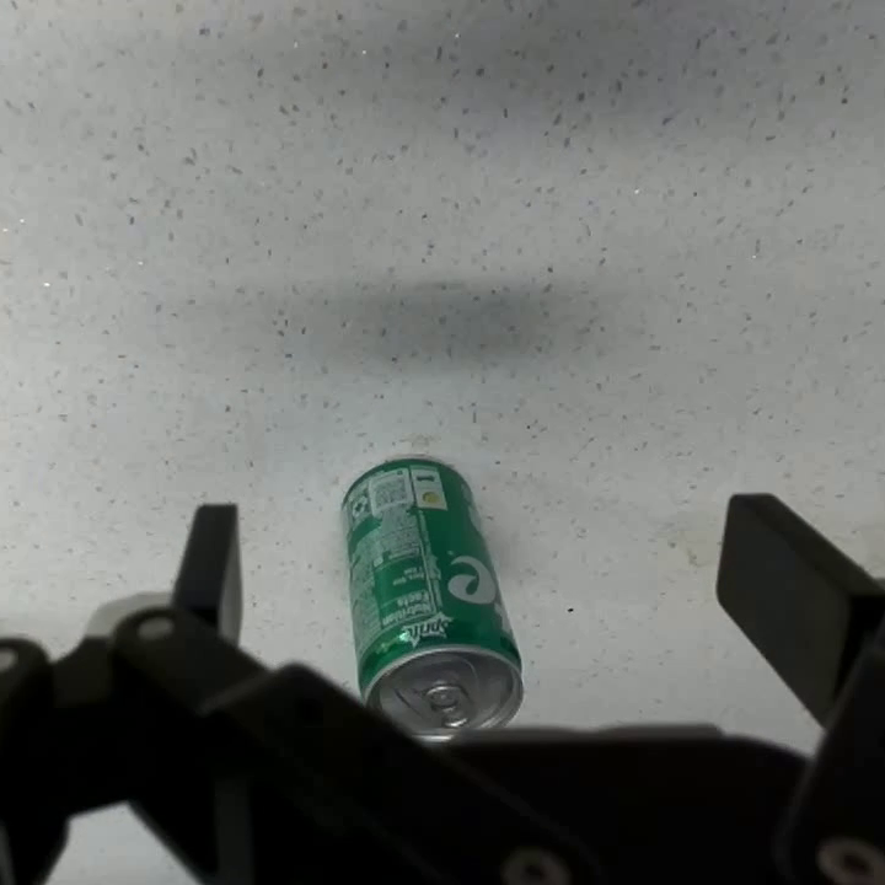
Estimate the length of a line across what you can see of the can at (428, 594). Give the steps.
True size ≈ 5.4 cm
Edges: (350, 604), (499, 587)
Size in the image = √((499 - 350)² + (604 - 587)²) = 150 px
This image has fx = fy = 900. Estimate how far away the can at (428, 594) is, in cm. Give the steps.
Distance from the camera = focal length × true size / size in the image = 900 × 5.4 / 150 = 32.4 cm
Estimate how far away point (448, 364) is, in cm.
34.8
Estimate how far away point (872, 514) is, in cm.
40.4
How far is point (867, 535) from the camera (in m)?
0.413
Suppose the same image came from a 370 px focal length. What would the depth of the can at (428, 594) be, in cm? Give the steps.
Distance from the camera = focal length × true size / size in the image = 370 × 5.4 / 150 = 13.3 cm
